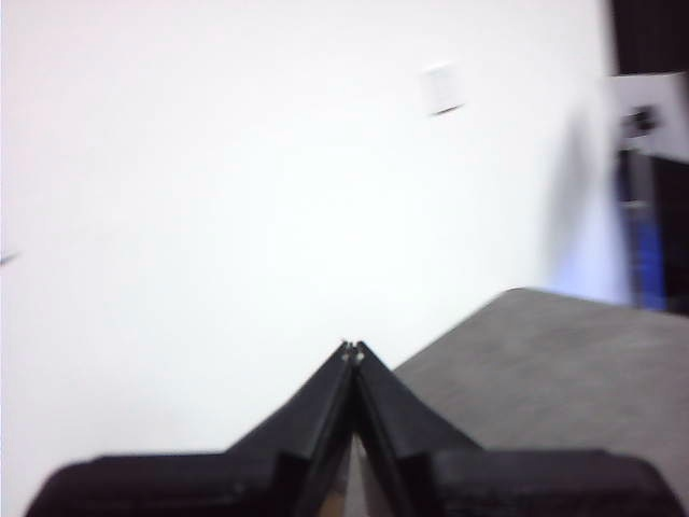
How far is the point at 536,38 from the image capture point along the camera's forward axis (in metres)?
1.160

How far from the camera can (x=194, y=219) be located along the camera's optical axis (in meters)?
0.732

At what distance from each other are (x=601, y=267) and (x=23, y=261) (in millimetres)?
1547

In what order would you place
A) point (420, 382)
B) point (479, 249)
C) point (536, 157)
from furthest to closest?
point (536, 157) > point (479, 249) > point (420, 382)

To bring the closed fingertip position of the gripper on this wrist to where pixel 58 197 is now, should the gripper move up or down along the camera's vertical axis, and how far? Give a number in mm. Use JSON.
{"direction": "up", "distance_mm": 105}

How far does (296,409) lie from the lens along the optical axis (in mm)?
96

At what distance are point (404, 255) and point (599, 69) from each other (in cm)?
84.7

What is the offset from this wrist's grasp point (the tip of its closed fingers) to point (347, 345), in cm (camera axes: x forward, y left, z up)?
(4.7, 0.2, -0.5)

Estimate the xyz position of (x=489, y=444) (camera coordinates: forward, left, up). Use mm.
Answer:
(773, -216, -292)

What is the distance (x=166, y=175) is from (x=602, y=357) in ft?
2.666

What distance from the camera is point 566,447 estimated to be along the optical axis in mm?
730

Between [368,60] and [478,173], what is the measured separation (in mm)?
391

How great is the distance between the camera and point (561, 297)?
3.766 ft

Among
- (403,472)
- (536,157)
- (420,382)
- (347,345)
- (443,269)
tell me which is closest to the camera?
(403,472)

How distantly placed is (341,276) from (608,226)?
3.450 feet

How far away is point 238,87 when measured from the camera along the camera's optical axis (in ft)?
2.416

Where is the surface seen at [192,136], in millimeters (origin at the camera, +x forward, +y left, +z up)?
(709, 231, 178)

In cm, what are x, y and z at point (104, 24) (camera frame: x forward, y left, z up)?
(61.9, 31.2, 29.7)

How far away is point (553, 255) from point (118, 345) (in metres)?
1.144

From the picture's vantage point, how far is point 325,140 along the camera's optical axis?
84.9 centimetres

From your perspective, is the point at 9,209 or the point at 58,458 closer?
the point at 9,209

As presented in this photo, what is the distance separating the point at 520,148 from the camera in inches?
47.25

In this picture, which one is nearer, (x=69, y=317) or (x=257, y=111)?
(x=69, y=317)

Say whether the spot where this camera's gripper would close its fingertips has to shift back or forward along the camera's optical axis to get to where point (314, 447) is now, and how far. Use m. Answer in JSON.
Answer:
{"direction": "back", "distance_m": 0.051}

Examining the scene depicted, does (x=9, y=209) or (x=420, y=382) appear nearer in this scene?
(x=9, y=209)

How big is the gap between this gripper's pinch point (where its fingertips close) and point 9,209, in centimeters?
62.6

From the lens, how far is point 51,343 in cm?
64.5
